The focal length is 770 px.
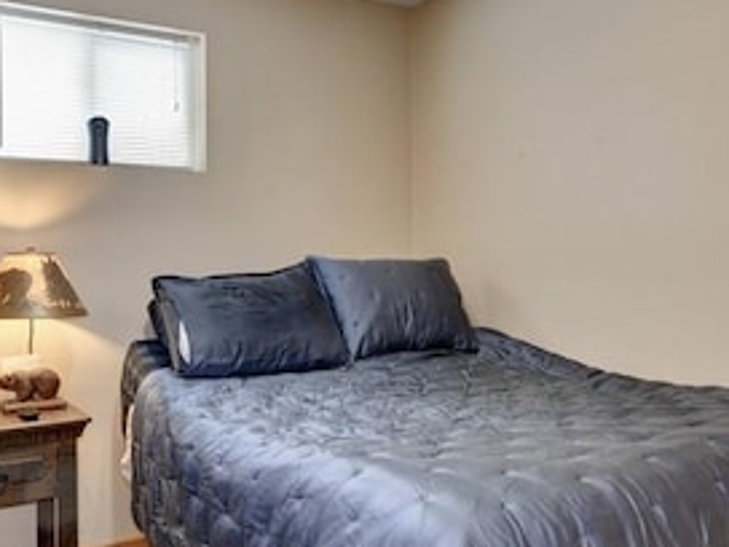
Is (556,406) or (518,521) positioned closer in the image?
(518,521)

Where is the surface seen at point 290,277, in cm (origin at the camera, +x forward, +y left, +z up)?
(302, 30, -1)

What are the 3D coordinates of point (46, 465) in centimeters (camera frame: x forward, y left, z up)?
(247, 104, -62)

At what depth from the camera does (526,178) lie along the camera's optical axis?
332cm

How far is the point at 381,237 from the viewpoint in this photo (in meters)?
3.85

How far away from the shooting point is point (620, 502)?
56.2 inches

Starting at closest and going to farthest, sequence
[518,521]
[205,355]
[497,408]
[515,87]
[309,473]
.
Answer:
[518,521] < [309,473] < [497,408] < [205,355] < [515,87]

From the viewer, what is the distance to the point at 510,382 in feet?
8.36

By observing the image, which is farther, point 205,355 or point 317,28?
point 317,28

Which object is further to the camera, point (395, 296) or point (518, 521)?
point (395, 296)

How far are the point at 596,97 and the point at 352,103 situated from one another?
1224 millimetres

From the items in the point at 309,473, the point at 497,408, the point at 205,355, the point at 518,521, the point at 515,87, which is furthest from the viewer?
the point at 515,87

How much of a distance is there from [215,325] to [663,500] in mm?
1622

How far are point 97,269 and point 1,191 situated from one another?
0.46 m

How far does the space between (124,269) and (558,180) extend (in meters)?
1.82

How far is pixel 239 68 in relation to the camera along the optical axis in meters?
3.39

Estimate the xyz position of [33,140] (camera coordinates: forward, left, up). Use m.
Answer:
(2.98, 1.32, 0.53)

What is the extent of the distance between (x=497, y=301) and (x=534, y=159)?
0.66 m

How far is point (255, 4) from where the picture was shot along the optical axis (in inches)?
136

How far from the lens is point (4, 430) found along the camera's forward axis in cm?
238

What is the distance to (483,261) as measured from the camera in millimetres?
3553

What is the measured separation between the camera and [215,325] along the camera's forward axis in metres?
2.67

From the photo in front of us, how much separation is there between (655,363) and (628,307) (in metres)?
0.23
